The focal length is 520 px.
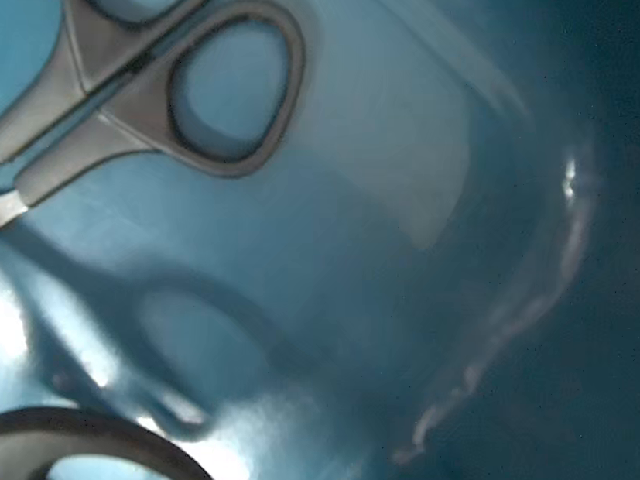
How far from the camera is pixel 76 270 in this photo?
10.0cm

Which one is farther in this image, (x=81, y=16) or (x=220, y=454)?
(x=220, y=454)

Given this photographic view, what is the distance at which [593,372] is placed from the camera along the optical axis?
0.109 meters

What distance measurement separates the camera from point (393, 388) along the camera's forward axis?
118 mm

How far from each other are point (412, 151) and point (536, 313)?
40 millimetres

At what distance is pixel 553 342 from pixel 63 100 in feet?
0.344

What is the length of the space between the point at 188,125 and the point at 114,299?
0.121 ft

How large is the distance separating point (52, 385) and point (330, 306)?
0.062 metres

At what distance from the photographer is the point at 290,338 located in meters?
0.111

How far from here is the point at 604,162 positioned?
108mm

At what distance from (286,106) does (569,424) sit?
0.246 ft

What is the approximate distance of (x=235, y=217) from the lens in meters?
0.104

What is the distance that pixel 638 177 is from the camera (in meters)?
0.104

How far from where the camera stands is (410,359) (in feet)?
0.384

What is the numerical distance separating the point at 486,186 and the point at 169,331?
69 mm

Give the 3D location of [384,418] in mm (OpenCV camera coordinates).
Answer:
(13, 36, 119)

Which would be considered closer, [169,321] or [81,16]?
[81,16]

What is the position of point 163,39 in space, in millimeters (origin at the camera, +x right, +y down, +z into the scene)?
(-29, -35, 92)

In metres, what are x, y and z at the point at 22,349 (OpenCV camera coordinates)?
(-0.064, 0.022, 0.101)

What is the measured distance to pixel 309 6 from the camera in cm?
9.7

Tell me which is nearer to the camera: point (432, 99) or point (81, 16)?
point (81, 16)
